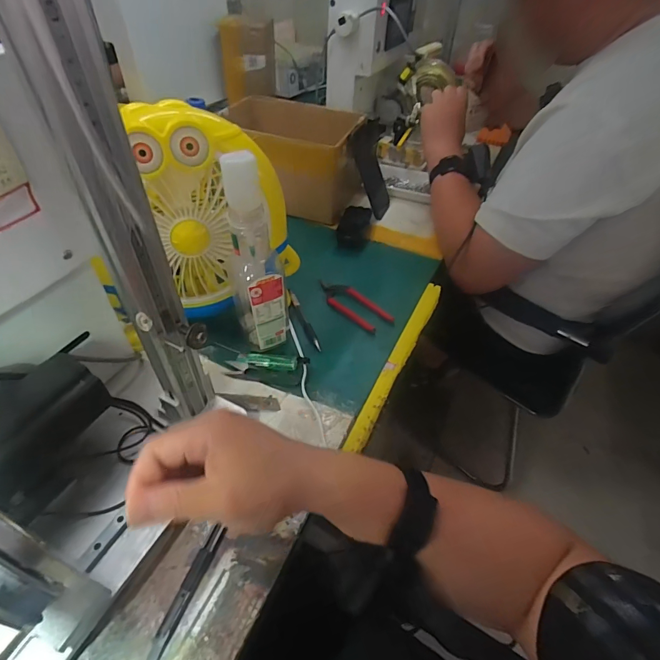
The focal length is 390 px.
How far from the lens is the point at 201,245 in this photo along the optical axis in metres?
0.443

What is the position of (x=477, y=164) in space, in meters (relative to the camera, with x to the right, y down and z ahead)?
(0.263, -0.295, 0.703)

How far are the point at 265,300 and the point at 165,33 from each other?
0.882 meters

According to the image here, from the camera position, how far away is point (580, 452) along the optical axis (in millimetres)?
1213

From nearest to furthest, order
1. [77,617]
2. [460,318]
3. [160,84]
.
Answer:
[77,617] → [460,318] → [160,84]

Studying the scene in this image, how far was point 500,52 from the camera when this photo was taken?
0.753 metres

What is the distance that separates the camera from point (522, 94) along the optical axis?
740mm

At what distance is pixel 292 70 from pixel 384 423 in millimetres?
1135

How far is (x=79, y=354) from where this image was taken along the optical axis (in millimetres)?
412

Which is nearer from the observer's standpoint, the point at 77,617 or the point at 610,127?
the point at 77,617

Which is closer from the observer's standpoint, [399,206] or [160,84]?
[399,206]

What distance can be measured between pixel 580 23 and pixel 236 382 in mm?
734

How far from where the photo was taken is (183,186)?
0.478 m

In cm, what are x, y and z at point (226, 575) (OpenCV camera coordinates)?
(-9.1, 21.6, 34.6)

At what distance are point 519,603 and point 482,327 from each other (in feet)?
2.044

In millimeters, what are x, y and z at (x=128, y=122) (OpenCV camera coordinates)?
(-190, -196, 372)

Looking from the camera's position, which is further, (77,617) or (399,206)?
(399,206)

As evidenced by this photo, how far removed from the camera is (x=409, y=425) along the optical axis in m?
1.244

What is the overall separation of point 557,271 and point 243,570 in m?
0.661

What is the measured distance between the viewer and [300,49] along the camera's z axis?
1.422 m

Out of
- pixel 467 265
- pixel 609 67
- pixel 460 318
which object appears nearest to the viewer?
pixel 609 67

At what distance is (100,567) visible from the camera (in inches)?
12.97

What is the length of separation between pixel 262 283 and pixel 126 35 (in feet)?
2.751
